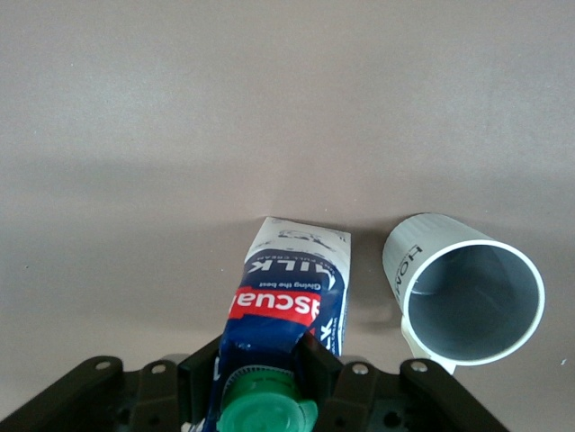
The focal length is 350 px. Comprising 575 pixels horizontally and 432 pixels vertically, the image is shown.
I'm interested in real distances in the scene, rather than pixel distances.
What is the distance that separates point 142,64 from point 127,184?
0.104 meters

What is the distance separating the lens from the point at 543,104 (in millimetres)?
268

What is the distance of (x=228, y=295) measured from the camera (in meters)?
0.326

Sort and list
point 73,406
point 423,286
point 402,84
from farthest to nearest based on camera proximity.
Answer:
1. point 423,286
2. point 402,84
3. point 73,406

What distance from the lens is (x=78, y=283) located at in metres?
0.338

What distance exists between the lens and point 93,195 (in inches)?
12.54

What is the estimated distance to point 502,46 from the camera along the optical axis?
26.3 centimetres

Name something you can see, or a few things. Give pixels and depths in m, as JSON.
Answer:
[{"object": "green cap", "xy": [266, 416], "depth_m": 0.110}, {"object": "milk carton", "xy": [292, 289], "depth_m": 0.148}]

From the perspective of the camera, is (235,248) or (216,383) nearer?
(216,383)

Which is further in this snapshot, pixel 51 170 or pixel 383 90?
pixel 51 170

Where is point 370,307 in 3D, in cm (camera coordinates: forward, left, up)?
(31.5, -7.5, -8.3)

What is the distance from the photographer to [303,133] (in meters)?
0.290

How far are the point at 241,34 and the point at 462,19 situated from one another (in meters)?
0.170

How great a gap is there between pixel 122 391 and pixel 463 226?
229mm

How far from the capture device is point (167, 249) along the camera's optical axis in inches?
12.68

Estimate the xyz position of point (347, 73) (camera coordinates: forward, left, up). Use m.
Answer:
(0.277, -0.048, 0.113)

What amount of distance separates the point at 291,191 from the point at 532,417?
0.310 metres

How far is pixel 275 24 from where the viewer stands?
10.83 inches
